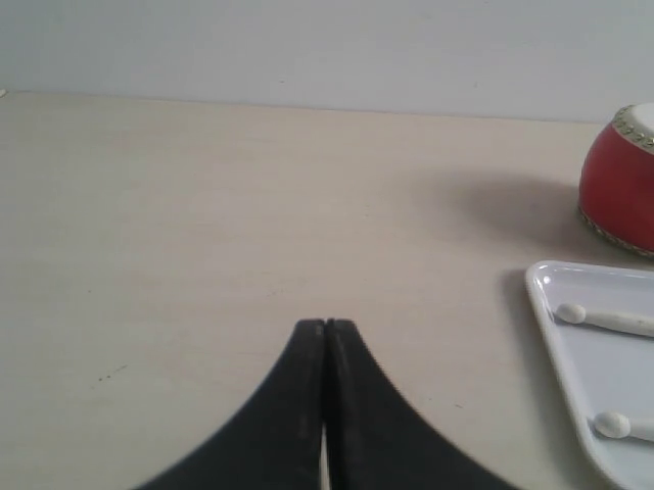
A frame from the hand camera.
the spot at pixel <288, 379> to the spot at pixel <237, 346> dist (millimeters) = 261
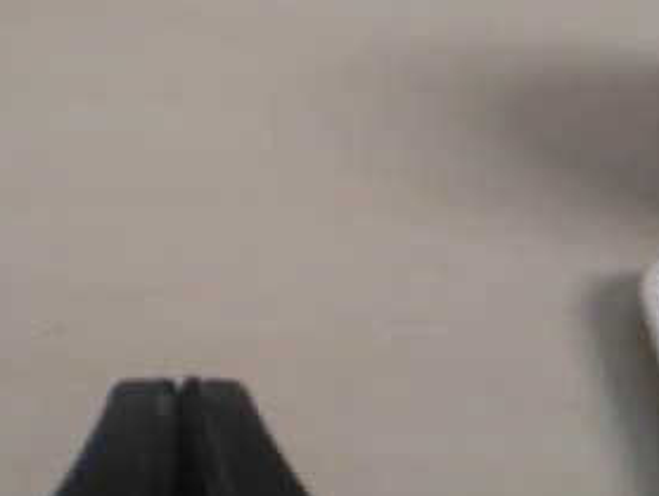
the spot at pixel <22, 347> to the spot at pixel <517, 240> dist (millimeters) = 189
